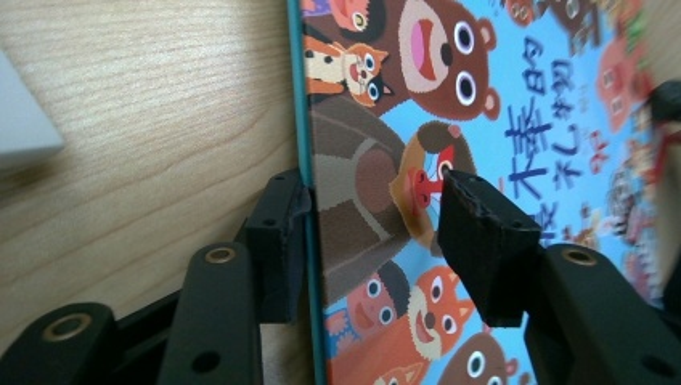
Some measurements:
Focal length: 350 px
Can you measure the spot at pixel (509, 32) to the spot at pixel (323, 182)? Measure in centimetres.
roughly 12.7 cm

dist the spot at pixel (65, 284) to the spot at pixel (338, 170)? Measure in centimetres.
roughly 7.0 cm

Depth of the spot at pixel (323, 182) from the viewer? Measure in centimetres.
roughly 9.1 cm

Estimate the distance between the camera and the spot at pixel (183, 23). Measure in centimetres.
roughly 9.5 cm

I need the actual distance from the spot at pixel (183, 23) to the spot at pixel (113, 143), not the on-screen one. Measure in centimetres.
roughly 3.8 cm

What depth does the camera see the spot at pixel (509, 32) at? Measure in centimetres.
roughly 15.9 cm

